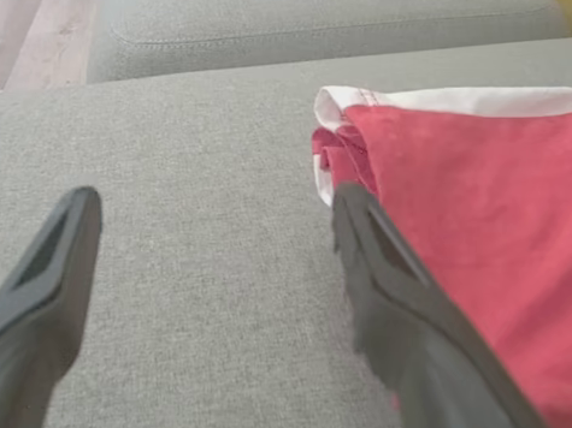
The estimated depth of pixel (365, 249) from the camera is 8.9 cm.
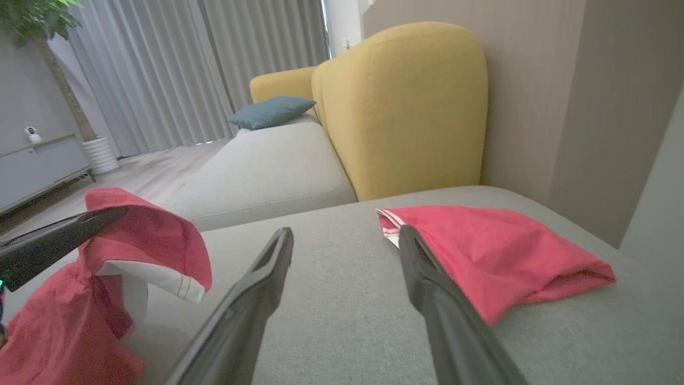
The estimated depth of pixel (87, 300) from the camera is 18.8 cm.
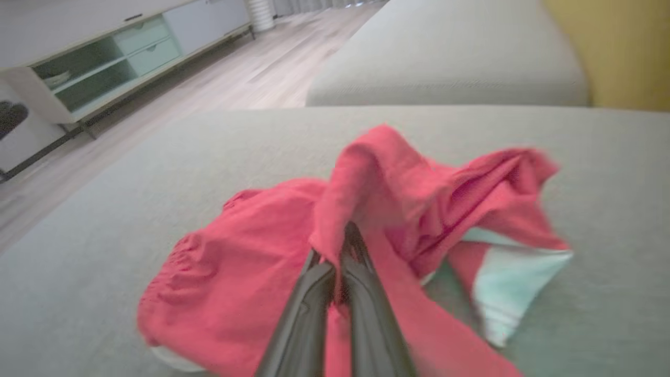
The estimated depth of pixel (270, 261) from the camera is 15.7 cm.
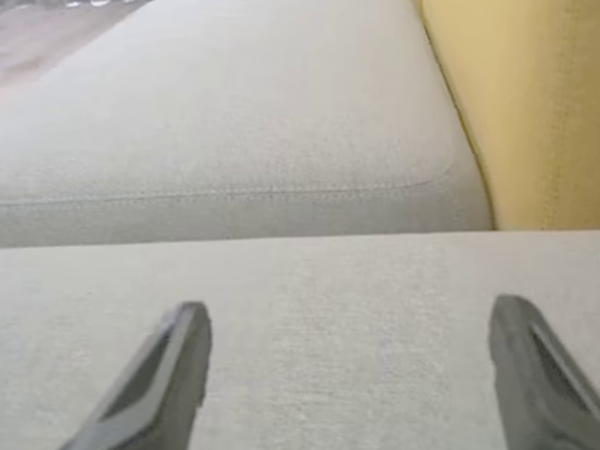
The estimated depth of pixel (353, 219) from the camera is 59.6 cm.
